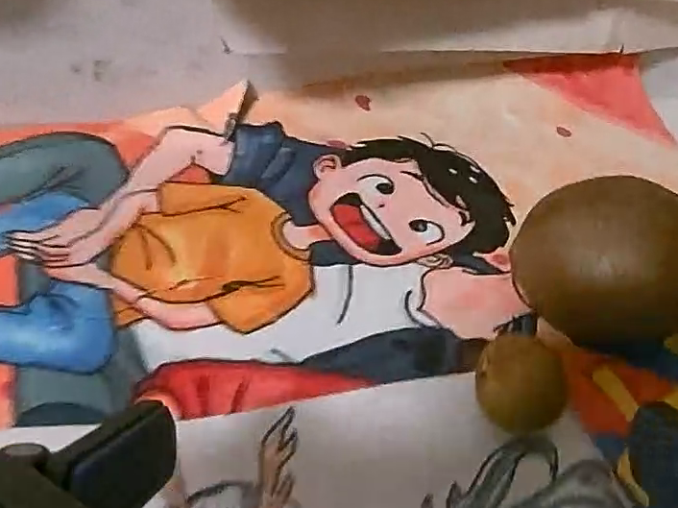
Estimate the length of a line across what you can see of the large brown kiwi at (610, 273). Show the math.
Real span ≈ 5.5 cm
Edge pixels: (602, 177), (617, 343)
Apparent span = sqrt((617 - 602)^2 + (343 - 177)^2) = 167 px
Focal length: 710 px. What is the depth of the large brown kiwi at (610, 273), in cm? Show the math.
Distance = focal length * real span / apparent span = 710 * 5.5 / 167 = 23.4 cm
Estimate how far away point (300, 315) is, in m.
0.235
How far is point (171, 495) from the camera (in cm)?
17.6
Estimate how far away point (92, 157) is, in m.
0.275
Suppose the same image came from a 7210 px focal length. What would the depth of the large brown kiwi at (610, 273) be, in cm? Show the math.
Distance = focal length * real span / apparent span = 7210 * 5.5 / 167 = 237.5 cm
